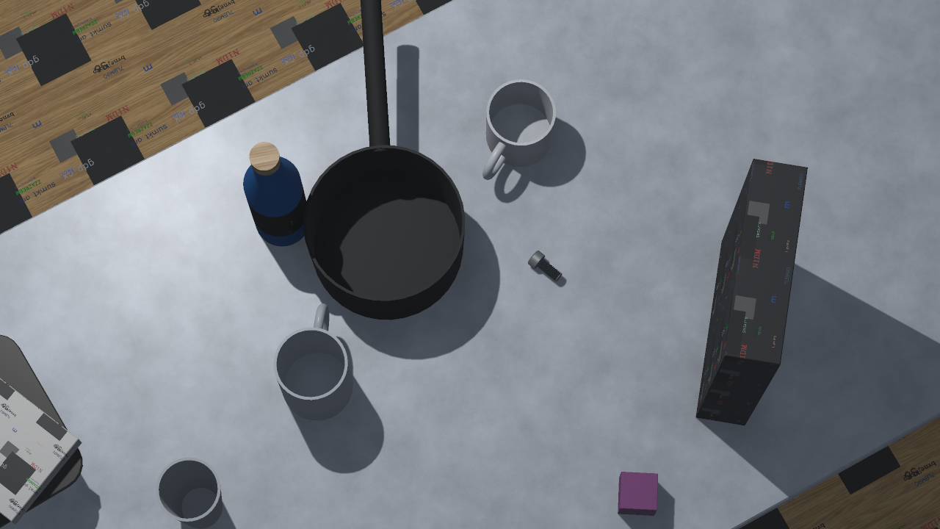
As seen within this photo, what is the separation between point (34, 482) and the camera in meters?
2.388

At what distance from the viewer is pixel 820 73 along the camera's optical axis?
2.606 meters

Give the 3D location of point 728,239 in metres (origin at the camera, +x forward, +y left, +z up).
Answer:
(2.447, -0.269, 0.026)

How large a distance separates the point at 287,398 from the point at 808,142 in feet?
2.101

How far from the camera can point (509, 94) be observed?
2555mm

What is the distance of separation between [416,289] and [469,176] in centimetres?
14.1

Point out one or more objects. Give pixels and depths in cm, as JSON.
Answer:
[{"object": "pot", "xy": [384, 212], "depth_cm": 256.1}, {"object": "bolt", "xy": [544, 265], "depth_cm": 253.6}]

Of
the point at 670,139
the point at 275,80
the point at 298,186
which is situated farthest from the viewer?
the point at 275,80

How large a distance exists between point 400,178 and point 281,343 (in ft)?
0.859

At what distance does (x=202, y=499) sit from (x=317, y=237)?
310 mm

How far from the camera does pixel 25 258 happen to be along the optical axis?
2.553 meters

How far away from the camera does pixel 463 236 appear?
8.093 ft

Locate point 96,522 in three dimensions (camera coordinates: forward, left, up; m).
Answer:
(2.479, 0.394, -0.272)

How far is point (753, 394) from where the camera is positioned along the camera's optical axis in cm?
235.5

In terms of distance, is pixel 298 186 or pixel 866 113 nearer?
pixel 298 186

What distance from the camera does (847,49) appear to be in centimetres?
261.3

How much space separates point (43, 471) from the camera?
94.14 inches
